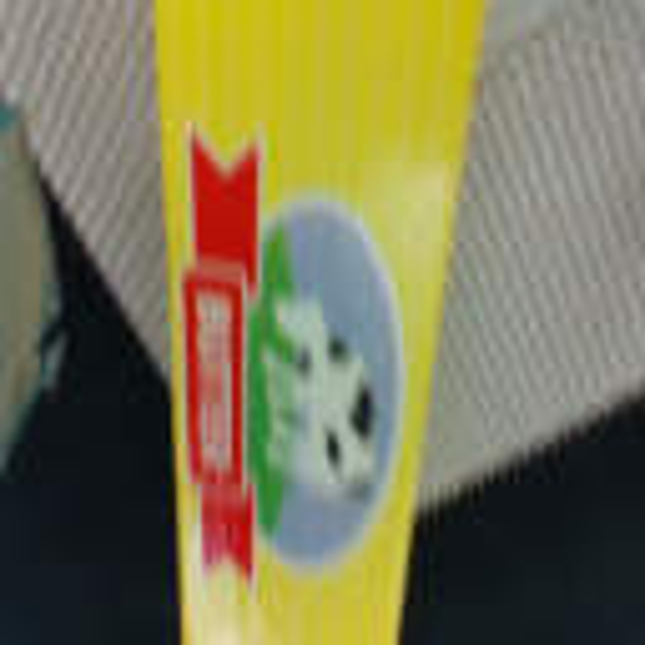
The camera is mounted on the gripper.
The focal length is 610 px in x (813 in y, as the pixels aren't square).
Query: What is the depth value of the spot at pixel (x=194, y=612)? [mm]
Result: Around 137 mm.
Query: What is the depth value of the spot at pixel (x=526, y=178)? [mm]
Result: Around 111 mm.
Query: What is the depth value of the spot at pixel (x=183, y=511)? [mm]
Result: Around 124 mm.
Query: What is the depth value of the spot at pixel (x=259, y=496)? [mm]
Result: Around 121 mm.
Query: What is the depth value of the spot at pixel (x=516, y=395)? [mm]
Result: Around 132 mm.
